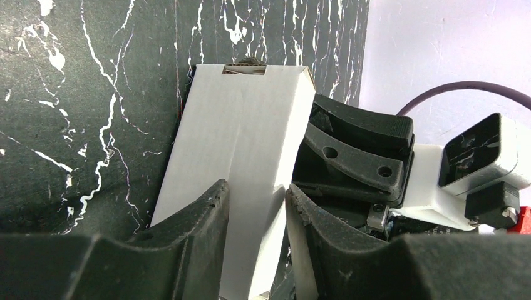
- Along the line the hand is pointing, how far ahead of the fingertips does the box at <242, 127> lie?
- Around 2.8 cm forward.
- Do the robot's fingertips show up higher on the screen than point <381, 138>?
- No.
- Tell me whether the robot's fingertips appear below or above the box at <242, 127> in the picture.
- The robot's fingertips appear below the box at <242, 127> in the picture.
